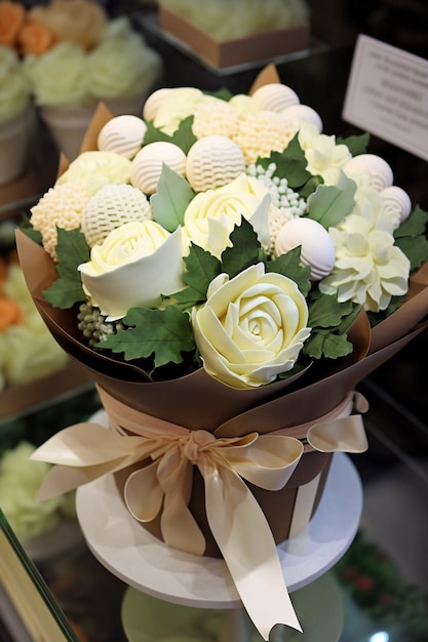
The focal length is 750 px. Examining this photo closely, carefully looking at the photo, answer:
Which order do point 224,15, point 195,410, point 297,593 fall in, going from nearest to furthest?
point 195,410 → point 297,593 → point 224,15

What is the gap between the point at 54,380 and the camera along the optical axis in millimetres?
1123

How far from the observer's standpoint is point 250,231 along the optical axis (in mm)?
554

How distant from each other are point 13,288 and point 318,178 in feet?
2.13

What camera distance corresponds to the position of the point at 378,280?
2.04 feet

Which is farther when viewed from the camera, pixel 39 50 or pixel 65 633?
pixel 39 50

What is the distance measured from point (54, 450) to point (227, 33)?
2.11ft

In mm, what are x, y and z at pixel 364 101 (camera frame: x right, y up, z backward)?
(180, 263, -895)

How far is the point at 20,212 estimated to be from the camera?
1.19m

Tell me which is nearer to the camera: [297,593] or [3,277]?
[297,593]

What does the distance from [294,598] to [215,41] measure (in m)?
0.73

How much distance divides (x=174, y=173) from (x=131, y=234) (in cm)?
8

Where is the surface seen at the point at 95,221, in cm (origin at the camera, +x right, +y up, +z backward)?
(-10, 8, -60)

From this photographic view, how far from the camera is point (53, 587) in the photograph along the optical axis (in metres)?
0.75

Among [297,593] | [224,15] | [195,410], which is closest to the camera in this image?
[195,410]

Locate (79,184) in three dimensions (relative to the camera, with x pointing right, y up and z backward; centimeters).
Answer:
(-12, 12, -65)

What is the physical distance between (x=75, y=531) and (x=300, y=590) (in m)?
0.25

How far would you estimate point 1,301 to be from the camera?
1.14m

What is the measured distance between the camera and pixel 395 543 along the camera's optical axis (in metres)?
0.81

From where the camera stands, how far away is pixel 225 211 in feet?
1.95

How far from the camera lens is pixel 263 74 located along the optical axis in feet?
2.73

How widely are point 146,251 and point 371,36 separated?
0.50m

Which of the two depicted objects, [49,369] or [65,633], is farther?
[49,369]
